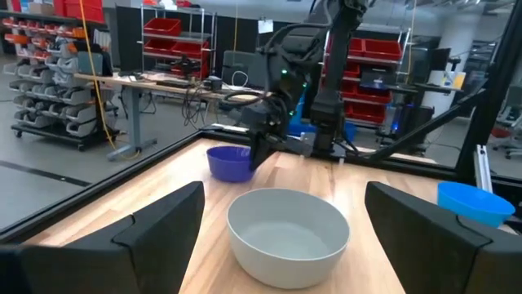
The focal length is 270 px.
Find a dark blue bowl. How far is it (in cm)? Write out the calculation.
Location: (225, 172)
Endpoints: (209, 164), (249, 164)
Apparent size = 249 − 209 = 40 px
Physical size ≈ 8.6 cm
Distance = focal length × physical size / apparent size = 270 × 8.6 / 40 = 58.0 cm
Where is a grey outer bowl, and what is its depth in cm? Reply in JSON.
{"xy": [289, 229], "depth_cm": 40.2}
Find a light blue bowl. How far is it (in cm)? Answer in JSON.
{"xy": [490, 212], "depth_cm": 45.6}
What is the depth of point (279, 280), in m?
0.29
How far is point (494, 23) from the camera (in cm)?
352.1
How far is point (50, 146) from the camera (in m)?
2.74
